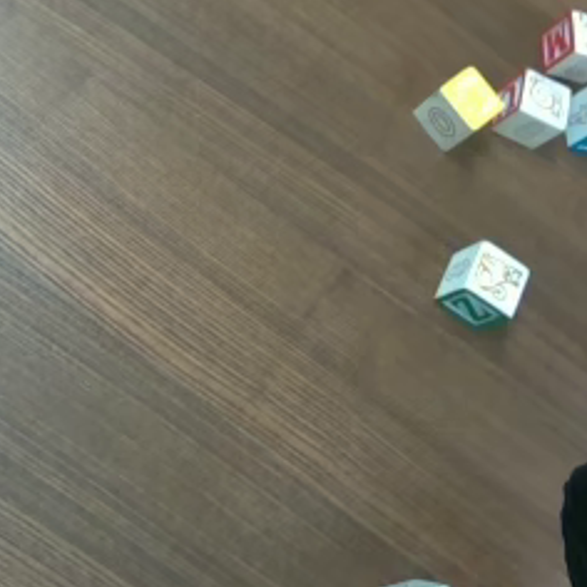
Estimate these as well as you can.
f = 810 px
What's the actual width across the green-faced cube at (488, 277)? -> 3.9 cm wide.
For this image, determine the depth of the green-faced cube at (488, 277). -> Its depth is about 40.5 cm.
